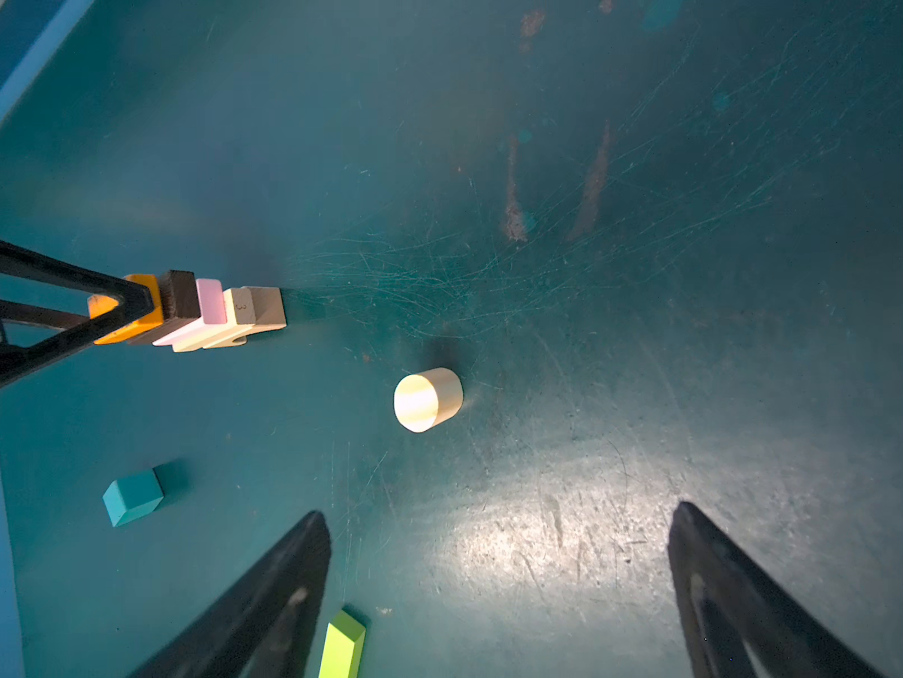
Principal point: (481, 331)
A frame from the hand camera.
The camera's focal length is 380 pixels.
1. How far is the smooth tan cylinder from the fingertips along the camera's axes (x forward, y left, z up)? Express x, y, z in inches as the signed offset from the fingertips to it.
4.6, 1.2, 0.3
